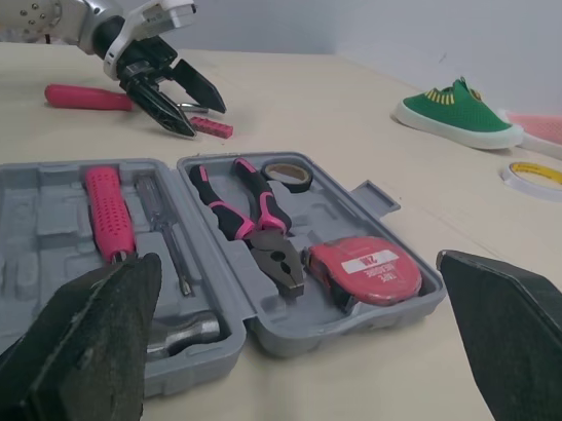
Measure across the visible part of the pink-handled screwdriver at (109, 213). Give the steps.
Real size ~ 2.1 cm
Endpoints: (93, 217), (127, 210)
Size in pixels = sqrt((127 - 93)**2 + (217 - 210)**2) = 35 px
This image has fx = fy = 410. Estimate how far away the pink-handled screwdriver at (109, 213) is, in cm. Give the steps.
Depth = focal length * real size / size in pixels = 410 * 2.1 / 35 = 24.6 cm
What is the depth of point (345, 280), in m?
0.229
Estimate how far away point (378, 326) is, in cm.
22.1
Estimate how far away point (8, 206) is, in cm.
26.6
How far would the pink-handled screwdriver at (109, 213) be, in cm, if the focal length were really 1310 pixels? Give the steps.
Depth = focal length * real size / size in pixels = 1310 * 2.1 / 35 = 78.6 cm
